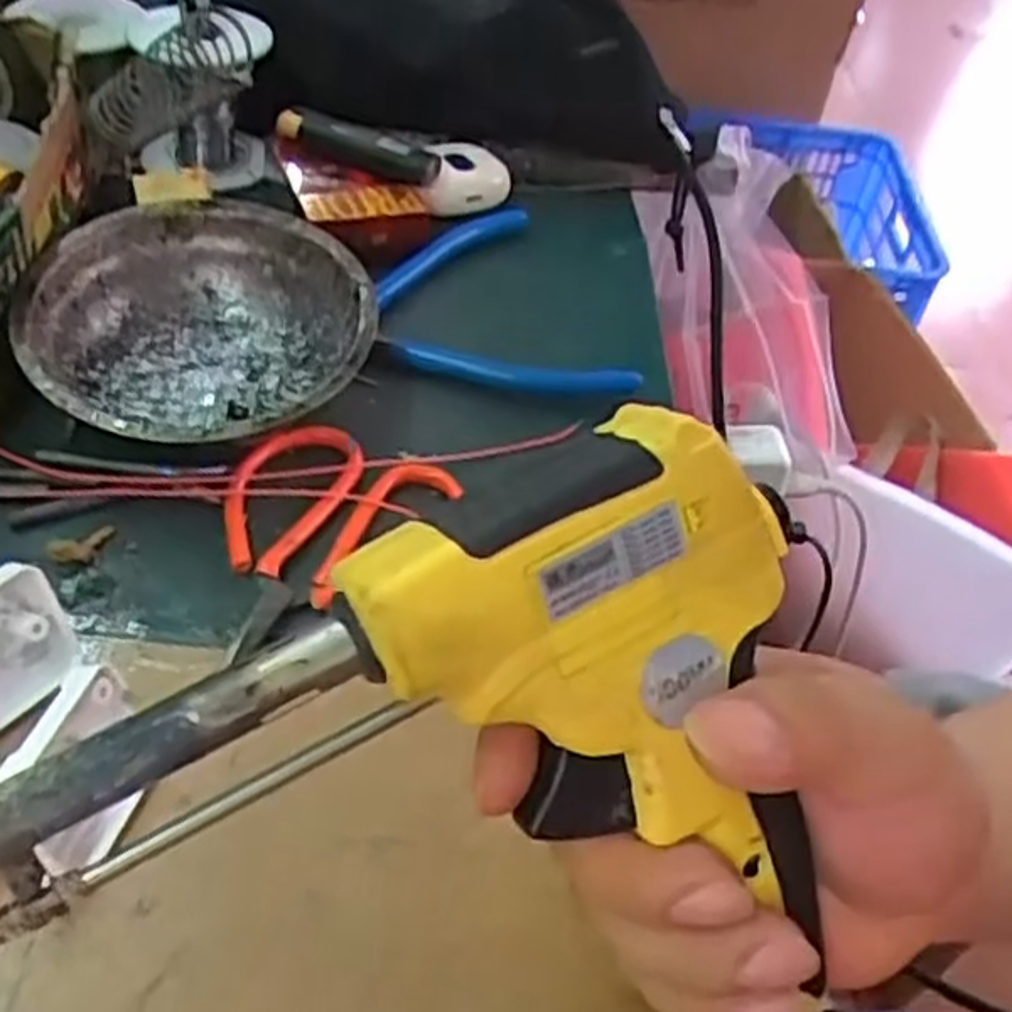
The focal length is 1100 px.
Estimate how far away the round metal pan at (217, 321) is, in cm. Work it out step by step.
Endpoints: (9, 319), (379, 319)
Actual size: about 14.0 cm
Size in pixels = 379 - 9 = 370 px
Distance = focal length * actual size / size in pixels = 1100 * 14.0 / 370 = 41.6 cm
